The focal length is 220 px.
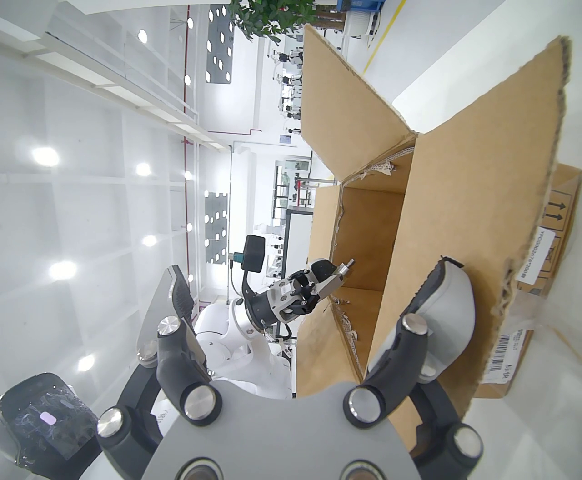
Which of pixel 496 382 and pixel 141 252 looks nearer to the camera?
pixel 496 382

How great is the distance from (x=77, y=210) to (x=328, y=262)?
437.7 cm

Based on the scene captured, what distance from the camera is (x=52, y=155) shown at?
2.805 meters

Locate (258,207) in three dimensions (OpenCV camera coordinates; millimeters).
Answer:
(-765, -962, 5878)

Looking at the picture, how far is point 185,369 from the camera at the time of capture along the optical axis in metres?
0.069

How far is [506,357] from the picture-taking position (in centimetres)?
20.8

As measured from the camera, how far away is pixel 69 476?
374 mm

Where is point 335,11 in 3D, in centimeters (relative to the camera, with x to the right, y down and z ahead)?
(53.8, -264.3, 226.8)

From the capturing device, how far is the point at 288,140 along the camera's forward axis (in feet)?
17.173

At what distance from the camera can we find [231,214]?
6.050 m

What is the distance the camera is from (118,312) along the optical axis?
4073mm

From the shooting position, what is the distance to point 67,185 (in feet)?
10.002

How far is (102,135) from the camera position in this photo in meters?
3.454

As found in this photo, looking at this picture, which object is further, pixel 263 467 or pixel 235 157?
pixel 235 157

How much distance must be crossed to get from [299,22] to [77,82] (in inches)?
127.29

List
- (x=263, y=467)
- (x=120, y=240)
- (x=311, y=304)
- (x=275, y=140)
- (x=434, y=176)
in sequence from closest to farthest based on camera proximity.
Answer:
(x=263, y=467), (x=434, y=176), (x=311, y=304), (x=120, y=240), (x=275, y=140)

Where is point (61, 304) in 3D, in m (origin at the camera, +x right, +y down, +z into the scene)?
(-3.320, 0.852, 3.104)

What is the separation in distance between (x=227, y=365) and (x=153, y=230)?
5.126 m

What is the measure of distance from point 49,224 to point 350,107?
4.294m

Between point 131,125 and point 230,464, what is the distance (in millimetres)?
5344

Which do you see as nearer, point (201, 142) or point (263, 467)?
point (263, 467)

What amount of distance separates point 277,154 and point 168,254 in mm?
3539

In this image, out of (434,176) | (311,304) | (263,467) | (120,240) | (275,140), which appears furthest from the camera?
(275,140)
